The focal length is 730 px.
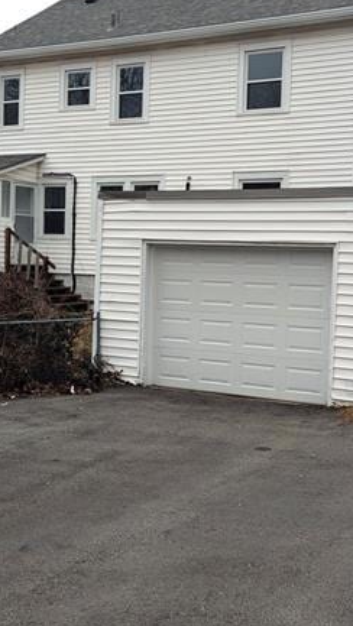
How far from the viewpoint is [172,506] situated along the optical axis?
5869 mm

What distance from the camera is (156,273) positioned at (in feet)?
37.4

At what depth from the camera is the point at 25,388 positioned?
10998mm

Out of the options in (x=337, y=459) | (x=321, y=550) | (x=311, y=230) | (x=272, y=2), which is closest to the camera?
(x=321, y=550)

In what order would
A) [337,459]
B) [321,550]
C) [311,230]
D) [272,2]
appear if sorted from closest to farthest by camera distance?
[321,550], [337,459], [311,230], [272,2]

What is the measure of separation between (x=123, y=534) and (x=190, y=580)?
3.15 ft

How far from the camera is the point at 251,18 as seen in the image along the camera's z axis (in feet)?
54.5

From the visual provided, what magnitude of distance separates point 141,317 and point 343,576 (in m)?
7.21

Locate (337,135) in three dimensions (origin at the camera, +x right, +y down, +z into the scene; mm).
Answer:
(3555, -3928, 15803)

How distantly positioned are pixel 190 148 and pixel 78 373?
8441 mm

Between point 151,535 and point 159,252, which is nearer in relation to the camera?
point 151,535

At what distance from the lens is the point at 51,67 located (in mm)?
19861

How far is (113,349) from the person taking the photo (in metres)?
11.6

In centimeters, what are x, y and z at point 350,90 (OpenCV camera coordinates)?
(381, -488, 1564)

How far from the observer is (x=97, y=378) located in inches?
446

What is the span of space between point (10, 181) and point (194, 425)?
41.2ft

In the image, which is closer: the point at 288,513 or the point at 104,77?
the point at 288,513

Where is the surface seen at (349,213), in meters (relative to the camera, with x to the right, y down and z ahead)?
(2.30, -1.33, 9.55)

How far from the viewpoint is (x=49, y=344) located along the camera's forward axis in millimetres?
10970

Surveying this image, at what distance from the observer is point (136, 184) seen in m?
18.6

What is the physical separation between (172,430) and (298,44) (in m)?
11.1

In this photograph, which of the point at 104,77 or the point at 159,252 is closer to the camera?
the point at 159,252

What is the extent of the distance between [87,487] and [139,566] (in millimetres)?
1835
